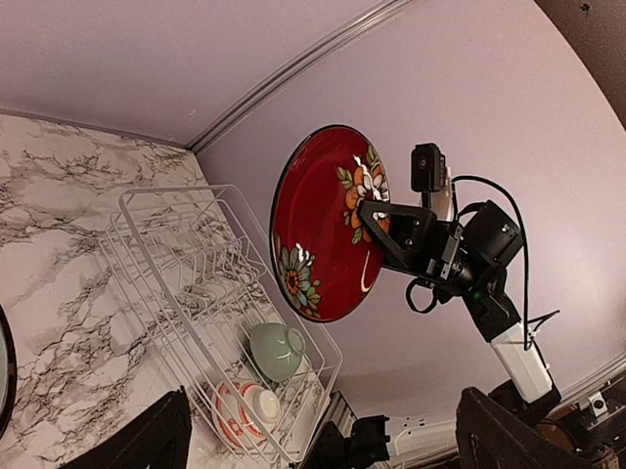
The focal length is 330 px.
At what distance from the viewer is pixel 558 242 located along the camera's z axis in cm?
60.1

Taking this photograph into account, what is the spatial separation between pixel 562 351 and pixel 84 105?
1.13m

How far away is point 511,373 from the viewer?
397mm

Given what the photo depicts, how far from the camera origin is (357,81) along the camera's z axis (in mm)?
694

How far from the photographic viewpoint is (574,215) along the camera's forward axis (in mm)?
583

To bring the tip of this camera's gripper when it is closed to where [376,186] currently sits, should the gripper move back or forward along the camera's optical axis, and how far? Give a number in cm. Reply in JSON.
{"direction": "forward", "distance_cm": 21.6}

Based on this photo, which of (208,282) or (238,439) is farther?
(208,282)

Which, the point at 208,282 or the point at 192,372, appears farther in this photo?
the point at 208,282

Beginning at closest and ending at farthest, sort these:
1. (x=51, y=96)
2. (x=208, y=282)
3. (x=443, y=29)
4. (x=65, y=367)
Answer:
1. (x=65, y=367)
2. (x=51, y=96)
3. (x=208, y=282)
4. (x=443, y=29)

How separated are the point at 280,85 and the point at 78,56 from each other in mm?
477

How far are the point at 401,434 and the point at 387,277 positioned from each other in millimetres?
335

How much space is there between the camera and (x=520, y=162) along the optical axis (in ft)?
2.00

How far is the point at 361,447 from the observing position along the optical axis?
1.610 ft

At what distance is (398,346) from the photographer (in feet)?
2.35

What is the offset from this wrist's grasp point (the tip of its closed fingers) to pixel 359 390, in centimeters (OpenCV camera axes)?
(9.7, 31.4, 65.9)

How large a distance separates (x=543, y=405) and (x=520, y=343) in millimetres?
139

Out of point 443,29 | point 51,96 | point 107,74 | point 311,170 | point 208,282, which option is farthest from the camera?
point 443,29

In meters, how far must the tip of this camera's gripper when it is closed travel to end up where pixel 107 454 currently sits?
0.06

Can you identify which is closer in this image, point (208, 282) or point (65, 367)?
point (65, 367)

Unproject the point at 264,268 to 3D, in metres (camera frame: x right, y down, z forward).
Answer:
(-0.134, 0.066, 0.796)

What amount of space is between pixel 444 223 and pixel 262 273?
548mm

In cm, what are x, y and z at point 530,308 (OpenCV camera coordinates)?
(47.5, 15.2, 62.9)

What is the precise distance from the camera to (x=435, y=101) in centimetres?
65.1

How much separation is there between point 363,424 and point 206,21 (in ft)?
2.51

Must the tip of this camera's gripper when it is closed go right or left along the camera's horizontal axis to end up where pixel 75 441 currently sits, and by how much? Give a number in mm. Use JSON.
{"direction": "left", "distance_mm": 252}

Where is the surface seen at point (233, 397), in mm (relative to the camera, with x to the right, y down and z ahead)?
(-117, 211, 402)

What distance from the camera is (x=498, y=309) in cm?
35.7
